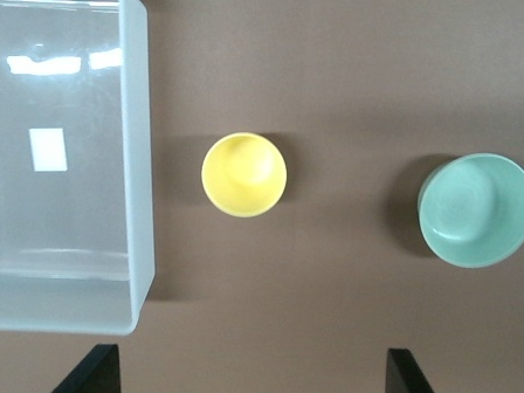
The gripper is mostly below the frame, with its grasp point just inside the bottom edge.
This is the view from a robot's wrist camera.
The side-to-side move that centers the gripper on the cup at <477, 202> is 229mm right.
To center the small white label at <48, 142> on the tool axis, the gripper moves 242mm left and 99mm up.
Looking down the gripper's axis, the fingertips are behind the cup at <477, 202> by 346mm.
